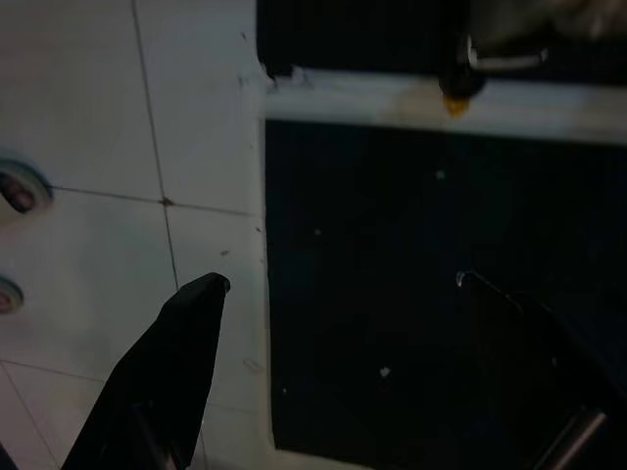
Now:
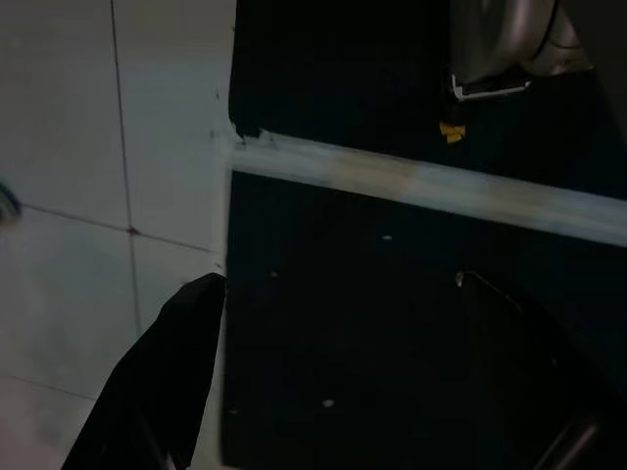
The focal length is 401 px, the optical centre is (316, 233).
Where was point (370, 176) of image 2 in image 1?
[415, 106]
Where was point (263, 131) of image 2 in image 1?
[295, 68]
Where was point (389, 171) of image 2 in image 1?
[435, 97]
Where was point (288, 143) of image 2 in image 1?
[324, 79]
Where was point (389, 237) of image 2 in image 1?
[442, 174]
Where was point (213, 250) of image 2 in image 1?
[251, 212]
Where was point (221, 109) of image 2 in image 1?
[249, 49]
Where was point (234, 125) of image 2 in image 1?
[264, 66]
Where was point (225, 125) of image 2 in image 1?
[255, 69]
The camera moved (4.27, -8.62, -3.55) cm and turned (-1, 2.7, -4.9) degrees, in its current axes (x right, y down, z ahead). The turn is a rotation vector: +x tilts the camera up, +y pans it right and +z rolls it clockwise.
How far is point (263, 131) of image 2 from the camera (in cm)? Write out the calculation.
Same point in image 1: (295, 68)
Lens distortion: small
With the camera's turn undone = (295, 68) rotated by (1, -2.7, 4.9) degrees = (290, 57)
Parallax in y = 57 - 131 = -74 px
Pixels from centre = 57 - 233 = -176 px
Depth = (focal length * move down - pixels from centre * move ahead) / parallax = (401 * (-8.62) - (-176) * (-3.55)) / (-74) = (-3456.62 - 624.8) / (-74) = -4081.42 / (-74) = 55.2 cm
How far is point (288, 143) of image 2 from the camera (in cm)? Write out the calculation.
Same point in image 1: (324, 79)
Lens distortion: small
With the camera's turn undone = (324, 79) rotated by (1, -2.7, 4.9) degrees = (319, 71)
Parallax in y = 71 - 143 = -72 px
Pixels from centre = 71 - 233 = -162 px
Depth = (focal length * move down - pixels from centre * move ahead) / parallax = (401 * (-8.62) - (-162) * (-3.55)) / (-72) = (-3456.62 - 575.1) / (-72) = -4031.72 / (-72) = 56.0 cm
